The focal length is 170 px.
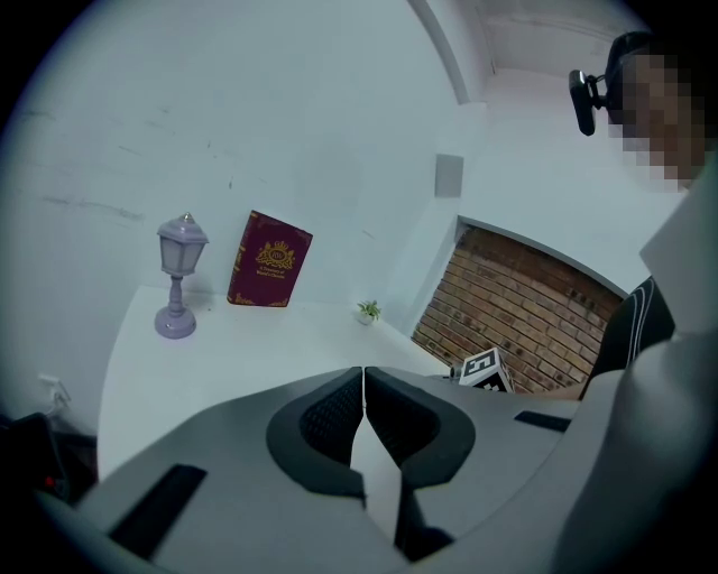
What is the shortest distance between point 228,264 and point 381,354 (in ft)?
1.541

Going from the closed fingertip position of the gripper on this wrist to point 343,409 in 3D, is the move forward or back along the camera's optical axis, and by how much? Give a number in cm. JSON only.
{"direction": "back", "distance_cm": 3.5}

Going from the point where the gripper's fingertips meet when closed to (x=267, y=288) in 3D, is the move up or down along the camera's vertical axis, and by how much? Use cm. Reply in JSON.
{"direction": "up", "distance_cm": 4.3}

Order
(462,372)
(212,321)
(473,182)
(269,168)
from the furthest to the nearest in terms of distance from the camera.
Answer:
(473,182), (269,168), (212,321), (462,372)

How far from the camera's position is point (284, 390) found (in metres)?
0.066

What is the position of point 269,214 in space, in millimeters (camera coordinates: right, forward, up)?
(-217, 363, 169)

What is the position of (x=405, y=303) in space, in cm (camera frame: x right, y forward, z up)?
(24.3, 87.9, -10.0)

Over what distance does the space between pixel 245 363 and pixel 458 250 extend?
3.608 ft

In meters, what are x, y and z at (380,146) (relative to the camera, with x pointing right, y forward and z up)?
(0.071, 0.479, 0.471)

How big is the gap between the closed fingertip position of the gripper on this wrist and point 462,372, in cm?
20.8

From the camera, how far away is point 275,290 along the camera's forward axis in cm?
41.9

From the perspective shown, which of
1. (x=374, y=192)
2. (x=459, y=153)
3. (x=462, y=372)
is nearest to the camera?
(x=462, y=372)

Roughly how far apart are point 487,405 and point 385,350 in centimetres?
47.9

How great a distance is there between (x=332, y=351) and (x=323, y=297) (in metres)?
0.256

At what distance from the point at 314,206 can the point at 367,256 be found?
304 millimetres

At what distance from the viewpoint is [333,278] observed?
1.981 ft

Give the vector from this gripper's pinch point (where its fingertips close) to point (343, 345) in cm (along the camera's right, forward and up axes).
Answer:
(-5.0, 31.9, -10.8)

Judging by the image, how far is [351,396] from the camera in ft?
0.272

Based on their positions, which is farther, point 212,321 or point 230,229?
point 230,229

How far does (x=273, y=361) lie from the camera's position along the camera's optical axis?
27.2 cm

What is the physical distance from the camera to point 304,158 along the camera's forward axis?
35.3 centimetres

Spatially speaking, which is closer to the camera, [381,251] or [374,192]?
[374,192]

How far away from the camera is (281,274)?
1.350 feet

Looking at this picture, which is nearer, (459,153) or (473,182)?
(459,153)

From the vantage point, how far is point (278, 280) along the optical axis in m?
0.414

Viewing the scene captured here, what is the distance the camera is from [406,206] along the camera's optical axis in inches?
28.31

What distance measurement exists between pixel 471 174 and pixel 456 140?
0.648ft
